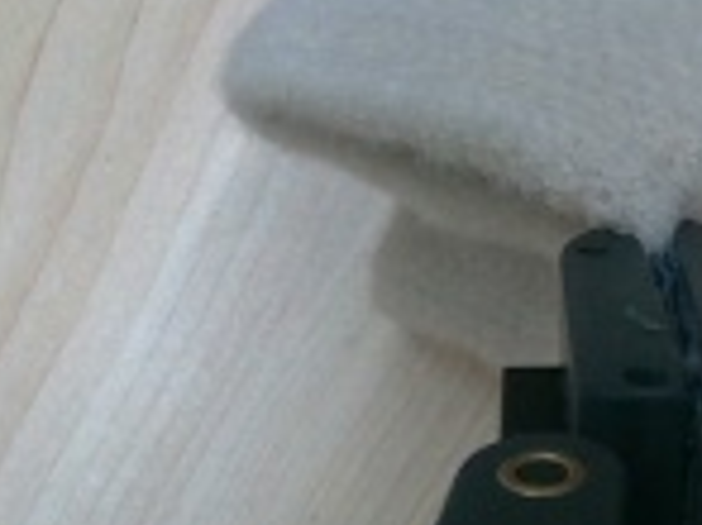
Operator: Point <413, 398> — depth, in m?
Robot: 0.177 m
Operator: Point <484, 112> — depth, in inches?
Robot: 4.5 in
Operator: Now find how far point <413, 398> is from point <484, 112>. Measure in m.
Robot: 0.075 m
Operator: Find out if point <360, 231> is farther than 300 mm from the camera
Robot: no
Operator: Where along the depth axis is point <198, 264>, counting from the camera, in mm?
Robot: 194 mm
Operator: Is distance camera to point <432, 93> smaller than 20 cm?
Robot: yes
